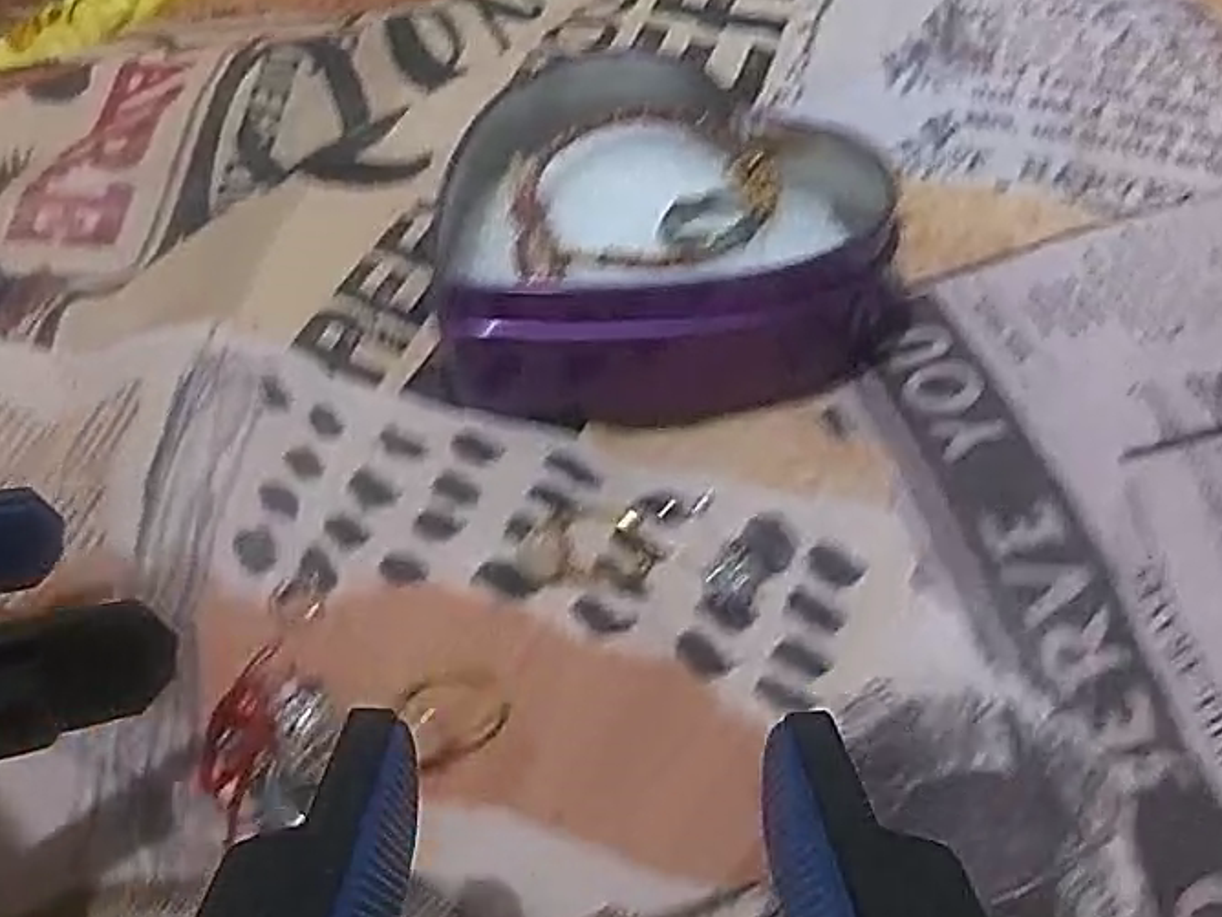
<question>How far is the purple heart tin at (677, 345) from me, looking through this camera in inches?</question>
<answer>8.6</answer>
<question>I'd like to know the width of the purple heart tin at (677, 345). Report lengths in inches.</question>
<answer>3.7</answer>
